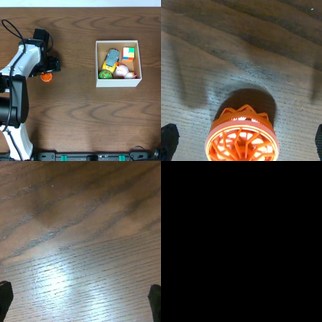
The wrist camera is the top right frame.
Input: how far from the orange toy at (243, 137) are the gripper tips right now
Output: Roughly 3 millimetres.
